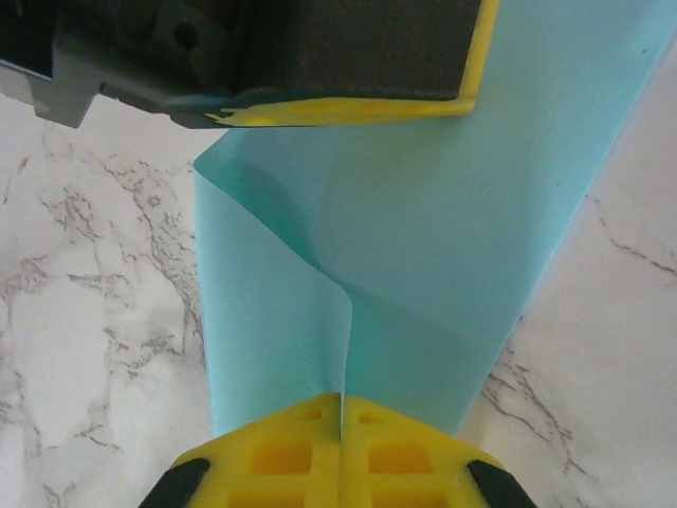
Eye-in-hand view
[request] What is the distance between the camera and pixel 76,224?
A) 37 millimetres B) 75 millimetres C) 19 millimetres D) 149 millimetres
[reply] D)
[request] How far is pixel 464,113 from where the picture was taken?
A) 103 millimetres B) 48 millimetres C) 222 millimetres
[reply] A)
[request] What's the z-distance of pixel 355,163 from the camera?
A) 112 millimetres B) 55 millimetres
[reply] A)
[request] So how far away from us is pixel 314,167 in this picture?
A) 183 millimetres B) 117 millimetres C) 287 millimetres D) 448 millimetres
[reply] B)
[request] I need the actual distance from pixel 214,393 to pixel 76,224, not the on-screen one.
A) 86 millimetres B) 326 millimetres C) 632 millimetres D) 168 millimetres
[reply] A)
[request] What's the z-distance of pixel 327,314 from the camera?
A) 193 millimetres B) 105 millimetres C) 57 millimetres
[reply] B)
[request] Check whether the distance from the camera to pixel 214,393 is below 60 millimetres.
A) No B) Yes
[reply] A)
